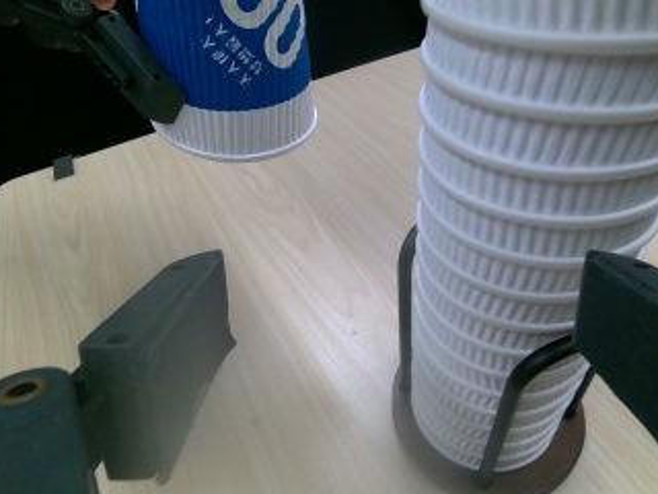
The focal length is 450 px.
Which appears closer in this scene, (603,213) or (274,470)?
(603,213)

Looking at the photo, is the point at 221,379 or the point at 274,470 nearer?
the point at 274,470

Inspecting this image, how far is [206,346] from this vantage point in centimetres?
8.7

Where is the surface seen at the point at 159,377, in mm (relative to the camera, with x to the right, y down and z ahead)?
(-26, 20, 70)

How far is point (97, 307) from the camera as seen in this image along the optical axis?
36.1cm

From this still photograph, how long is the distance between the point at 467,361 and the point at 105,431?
0.13m

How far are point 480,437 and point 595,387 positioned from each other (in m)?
0.11

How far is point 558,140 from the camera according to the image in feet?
0.34

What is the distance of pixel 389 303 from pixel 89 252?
10.75 inches

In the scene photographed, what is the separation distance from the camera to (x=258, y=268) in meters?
0.37

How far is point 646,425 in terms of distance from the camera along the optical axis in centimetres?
7.4

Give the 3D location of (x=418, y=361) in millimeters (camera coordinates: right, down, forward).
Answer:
(43, 54, 209)

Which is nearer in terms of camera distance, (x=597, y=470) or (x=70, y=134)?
(x=597, y=470)

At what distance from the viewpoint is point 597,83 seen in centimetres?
9.4

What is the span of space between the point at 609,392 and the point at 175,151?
474 mm

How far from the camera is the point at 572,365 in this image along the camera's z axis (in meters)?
0.16

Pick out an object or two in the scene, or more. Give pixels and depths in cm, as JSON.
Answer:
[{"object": "holder", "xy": [500, 410], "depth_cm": 16.2}]

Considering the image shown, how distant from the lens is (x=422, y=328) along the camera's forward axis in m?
0.19
